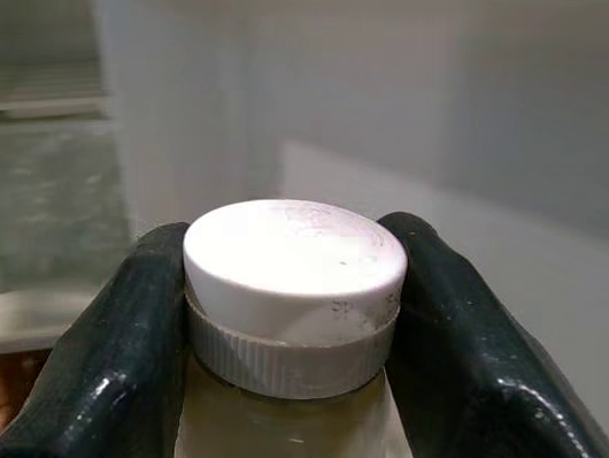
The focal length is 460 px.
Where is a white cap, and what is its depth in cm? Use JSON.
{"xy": [295, 281], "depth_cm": 6.5}
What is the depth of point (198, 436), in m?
0.079
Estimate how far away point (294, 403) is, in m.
0.068
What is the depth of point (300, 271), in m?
0.068
